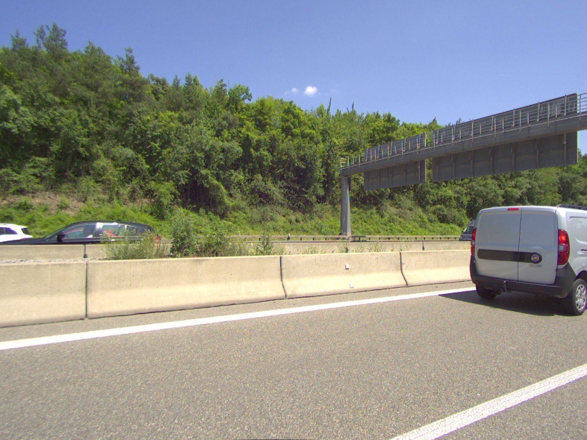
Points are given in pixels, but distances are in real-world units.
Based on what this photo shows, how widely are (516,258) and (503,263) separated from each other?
0.22 metres

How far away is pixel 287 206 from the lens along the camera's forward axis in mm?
42336

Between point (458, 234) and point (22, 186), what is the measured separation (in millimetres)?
30847

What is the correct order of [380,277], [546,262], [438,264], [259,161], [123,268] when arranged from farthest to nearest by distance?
[259,161] > [438,264] > [380,277] > [546,262] > [123,268]

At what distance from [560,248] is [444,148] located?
897 inches

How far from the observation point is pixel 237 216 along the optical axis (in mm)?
35880

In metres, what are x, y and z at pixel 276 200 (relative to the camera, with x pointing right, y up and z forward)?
(-2.10, 2.24, 42.37)

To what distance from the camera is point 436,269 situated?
993 cm

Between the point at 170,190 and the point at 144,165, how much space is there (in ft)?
13.9

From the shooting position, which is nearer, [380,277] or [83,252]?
[83,252]

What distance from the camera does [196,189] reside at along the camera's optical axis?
3853cm

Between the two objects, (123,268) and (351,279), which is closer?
(123,268)

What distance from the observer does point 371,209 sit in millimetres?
47296

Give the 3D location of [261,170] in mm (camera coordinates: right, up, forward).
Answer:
(-3631, 5264, 40018)

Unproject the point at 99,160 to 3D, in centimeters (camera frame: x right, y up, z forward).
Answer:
(-1838, 543, 3329)

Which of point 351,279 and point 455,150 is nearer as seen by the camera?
point 351,279

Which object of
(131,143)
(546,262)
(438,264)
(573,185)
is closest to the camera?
(546,262)

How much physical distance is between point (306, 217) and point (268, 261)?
3452cm

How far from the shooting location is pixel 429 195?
180ft

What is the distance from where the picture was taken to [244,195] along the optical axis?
38.6m

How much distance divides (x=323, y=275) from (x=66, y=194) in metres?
31.0

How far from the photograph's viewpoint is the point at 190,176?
35.1m

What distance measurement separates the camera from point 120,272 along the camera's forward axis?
565 cm
